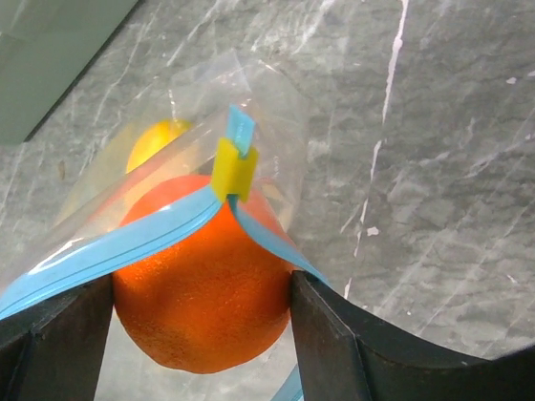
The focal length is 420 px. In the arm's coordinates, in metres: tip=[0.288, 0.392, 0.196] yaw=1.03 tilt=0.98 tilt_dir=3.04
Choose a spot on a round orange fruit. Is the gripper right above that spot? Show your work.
Round orange fruit: pixel (202, 300)
Spot straight below the gripper: (203, 279)
Offset right in the image ≈ 0.009 m
Offset up in the image ≈ -0.004 m
Image right, in the arm's axes = (cos(yaw), sin(yaw)) = (cos(1.03), sin(1.03)) = (0.515, 0.857)
Image up, in the arm's axes = (-sin(yaw), cos(yaw)) = (-0.857, 0.515)
Move = offset right × image right + offset up × image up = 0.009 × (0.515, 0.857) + (-0.004) × (-0.857, 0.515) = (0.008, 0.006) m
Target = tip + move = (0.288, 0.392) + (0.008, 0.006) = (0.296, 0.398) m
Distance to move = √(0.008² + 0.006²) = 0.010 m
Lined up (within 0.02 m)? 0.010 < 0.02, so yes
